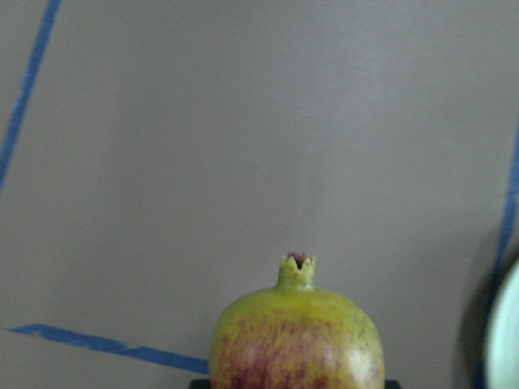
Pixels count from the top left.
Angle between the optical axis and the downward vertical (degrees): 6
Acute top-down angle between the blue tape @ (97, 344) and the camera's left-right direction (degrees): 12
